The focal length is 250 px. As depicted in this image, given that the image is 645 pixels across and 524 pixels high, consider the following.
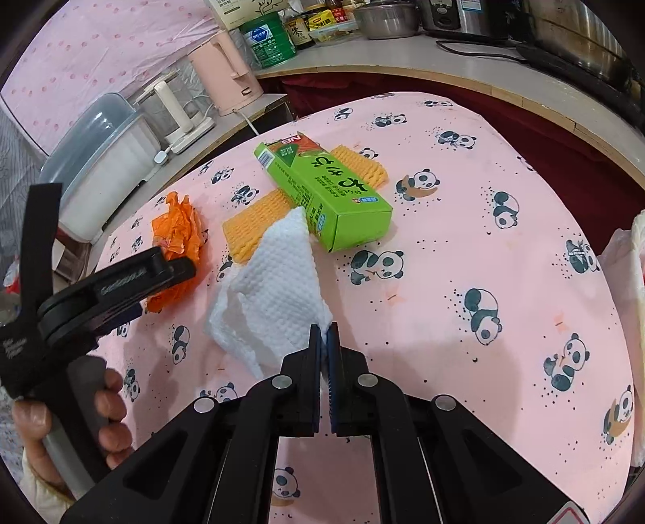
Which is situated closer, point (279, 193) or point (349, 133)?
point (279, 193)

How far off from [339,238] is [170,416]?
0.186 metres

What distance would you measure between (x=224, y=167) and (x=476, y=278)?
0.324 metres

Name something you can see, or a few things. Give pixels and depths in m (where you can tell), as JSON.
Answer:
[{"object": "pink kettle", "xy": [226, 76], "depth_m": 0.472}, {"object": "white covered dish rack", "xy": [105, 157]}, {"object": "green carton", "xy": [326, 193], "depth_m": 0.148}, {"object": "orange bag", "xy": [177, 229]}, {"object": "green tin", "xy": [267, 40]}, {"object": "yellow foam net", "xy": [258, 222]}]

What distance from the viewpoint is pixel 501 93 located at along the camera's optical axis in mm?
184

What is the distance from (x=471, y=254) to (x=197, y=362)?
20.5 centimetres

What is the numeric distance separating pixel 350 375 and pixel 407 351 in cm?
5.1

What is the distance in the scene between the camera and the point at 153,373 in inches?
6.69

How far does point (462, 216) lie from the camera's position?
0.150 metres

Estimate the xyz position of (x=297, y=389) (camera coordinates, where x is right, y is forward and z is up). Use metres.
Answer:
(-0.009, 0.079, -0.040)

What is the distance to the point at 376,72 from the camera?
30.8cm

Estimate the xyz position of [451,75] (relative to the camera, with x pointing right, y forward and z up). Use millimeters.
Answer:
(167, 221, 257)

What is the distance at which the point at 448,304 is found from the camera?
0.128 meters

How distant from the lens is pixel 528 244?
121 millimetres

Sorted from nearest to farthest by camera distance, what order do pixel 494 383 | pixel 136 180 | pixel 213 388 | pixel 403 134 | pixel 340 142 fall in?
1. pixel 494 383
2. pixel 213 388
3. pixel 403 134
4. pixel 340 142
5. pixel 136 180

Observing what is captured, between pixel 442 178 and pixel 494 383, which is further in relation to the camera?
pixel 442 178

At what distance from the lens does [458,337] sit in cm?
11.6

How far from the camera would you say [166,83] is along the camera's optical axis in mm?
381
